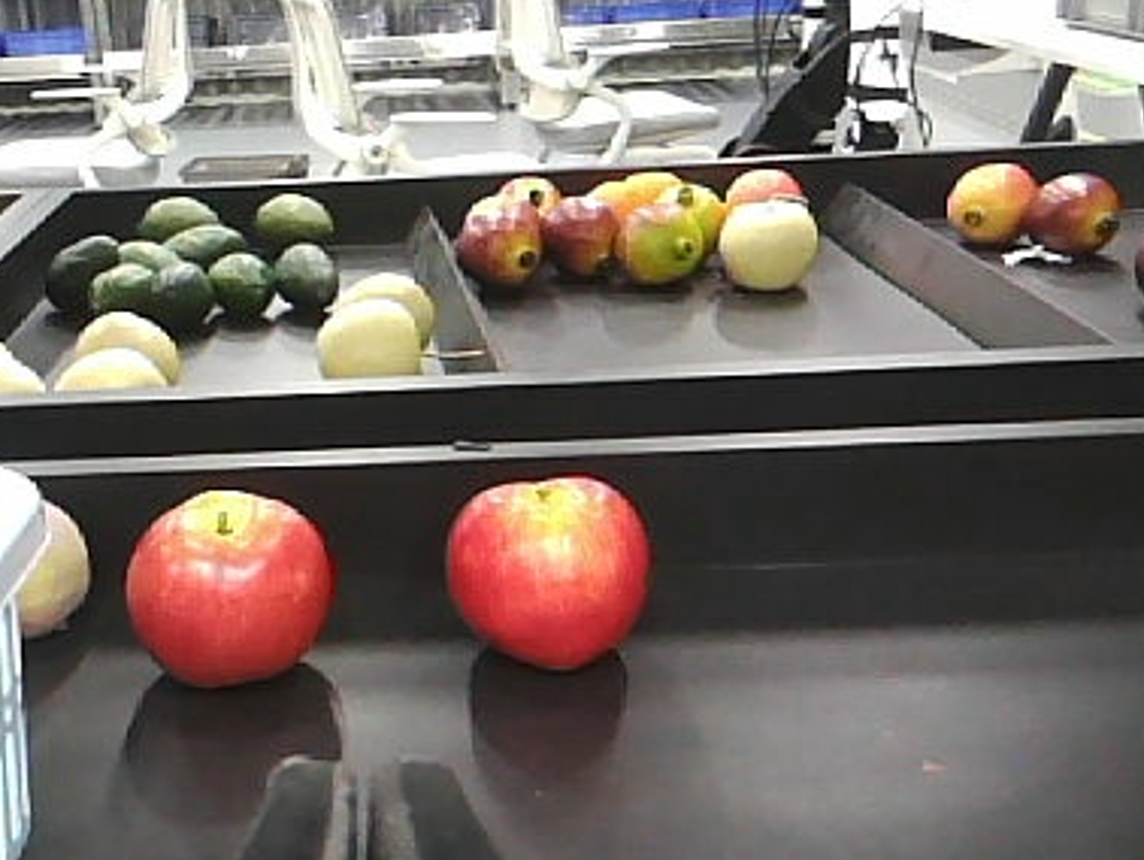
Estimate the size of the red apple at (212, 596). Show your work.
Physical size ≈ 9.6 cm
Opposite edges: (137, 634), (321, 542)
Size in pixels = √((321 - 137)² + (634 - 542)²) = 206 px
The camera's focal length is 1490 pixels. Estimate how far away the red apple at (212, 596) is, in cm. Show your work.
Distance = focal length × physical size / size in pixels = 1490 × 9.6 / 206 = 69.4 cm
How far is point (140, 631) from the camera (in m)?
0.707
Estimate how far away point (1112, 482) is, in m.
0.791
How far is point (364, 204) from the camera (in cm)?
155.7
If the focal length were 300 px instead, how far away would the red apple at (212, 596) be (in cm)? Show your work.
Distance = focal length × physical size / size in pixels = 300 × 9.6 / 206 = 14.0 cm
